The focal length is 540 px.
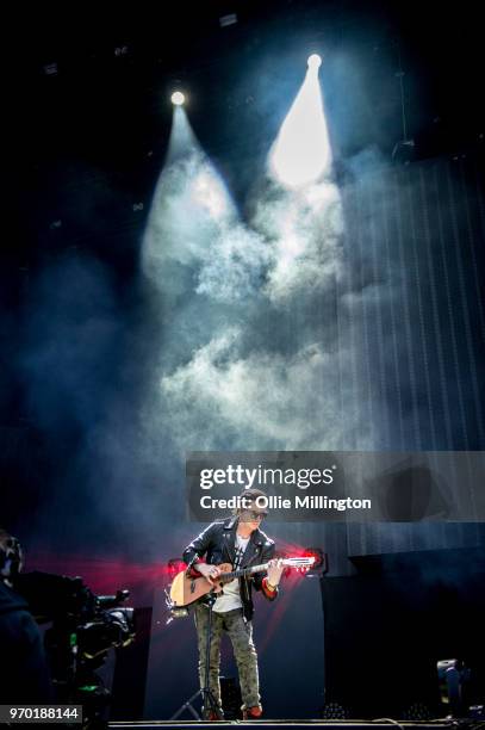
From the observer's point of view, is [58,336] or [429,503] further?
[58,336]

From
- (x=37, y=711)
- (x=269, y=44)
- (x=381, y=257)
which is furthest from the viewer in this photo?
(x=381, y=257)

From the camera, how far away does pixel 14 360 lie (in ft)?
26.0

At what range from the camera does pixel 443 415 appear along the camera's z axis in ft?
19.6

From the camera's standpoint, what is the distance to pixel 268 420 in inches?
268

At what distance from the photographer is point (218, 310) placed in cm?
760

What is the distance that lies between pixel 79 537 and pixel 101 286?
368 centimetres

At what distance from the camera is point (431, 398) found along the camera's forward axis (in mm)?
6078

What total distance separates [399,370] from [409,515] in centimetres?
167

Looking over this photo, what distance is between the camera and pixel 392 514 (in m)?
5.82

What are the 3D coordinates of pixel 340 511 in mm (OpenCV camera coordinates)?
(1099, 1642, 6031)

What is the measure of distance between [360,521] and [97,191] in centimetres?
572

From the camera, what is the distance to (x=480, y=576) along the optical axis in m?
4.89

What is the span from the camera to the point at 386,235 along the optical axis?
693 centimetres

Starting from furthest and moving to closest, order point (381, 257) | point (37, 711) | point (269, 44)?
point (381, 257), point (269, 44), point (37, 711)

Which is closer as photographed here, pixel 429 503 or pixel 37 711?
pixel 37 711

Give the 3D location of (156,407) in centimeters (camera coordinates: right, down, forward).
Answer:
(-119, 59, 744)

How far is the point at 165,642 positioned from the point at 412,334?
4511 millimetres

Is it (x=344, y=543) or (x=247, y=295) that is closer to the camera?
(x=344, y=543)

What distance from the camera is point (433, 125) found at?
659cm

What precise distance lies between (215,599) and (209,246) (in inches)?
204

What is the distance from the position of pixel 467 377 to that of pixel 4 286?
6.61 metres

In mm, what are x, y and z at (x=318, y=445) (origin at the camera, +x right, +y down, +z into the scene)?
(916, 966, 6438)
